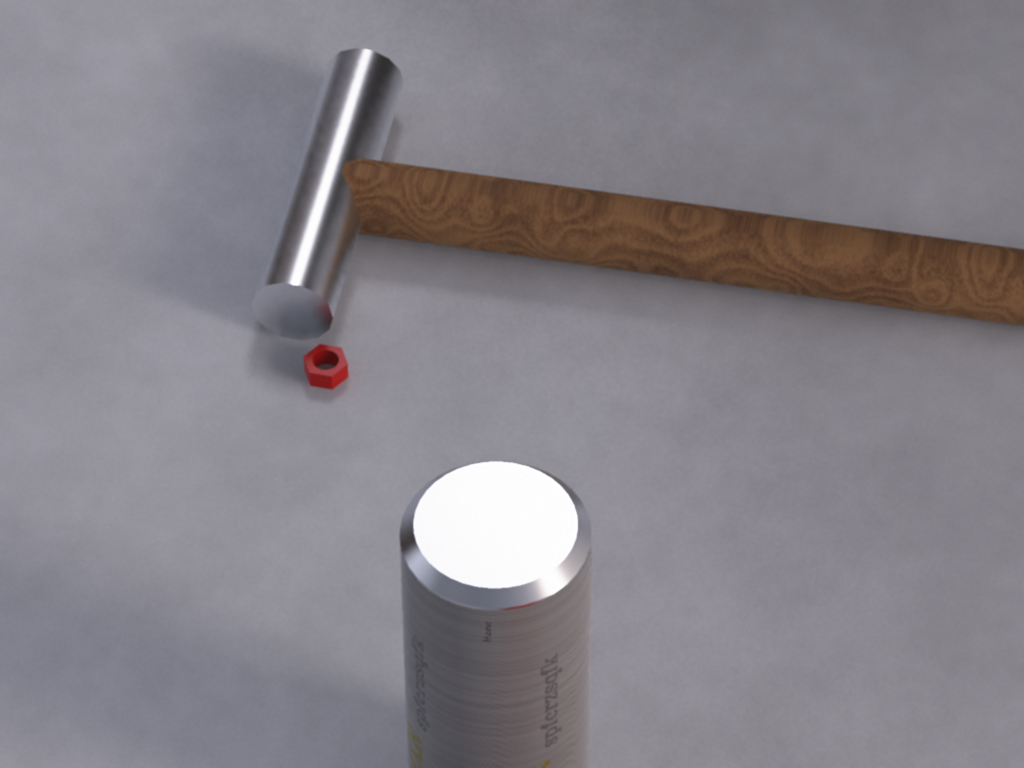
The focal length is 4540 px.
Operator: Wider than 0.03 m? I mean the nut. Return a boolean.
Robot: false
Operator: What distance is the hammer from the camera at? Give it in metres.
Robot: 1.5 m
